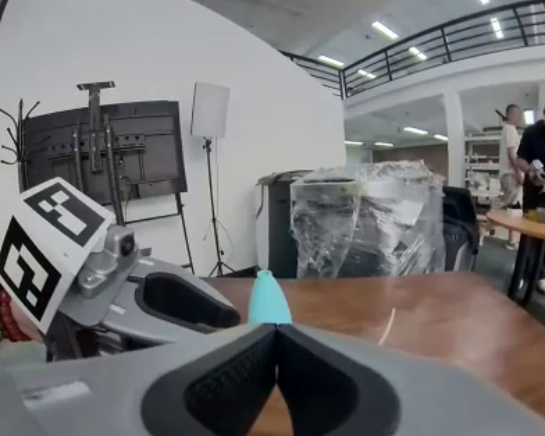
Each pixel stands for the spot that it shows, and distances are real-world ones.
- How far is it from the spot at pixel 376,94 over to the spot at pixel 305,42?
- approximately 2.03 m
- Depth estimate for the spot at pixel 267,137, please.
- approximately 1.89 m
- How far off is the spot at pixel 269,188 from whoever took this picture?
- approximately 1.54 m
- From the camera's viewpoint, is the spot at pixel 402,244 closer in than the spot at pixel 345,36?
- yes
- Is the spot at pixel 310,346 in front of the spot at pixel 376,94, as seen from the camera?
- yes
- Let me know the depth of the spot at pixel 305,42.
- approximately 3.88 m
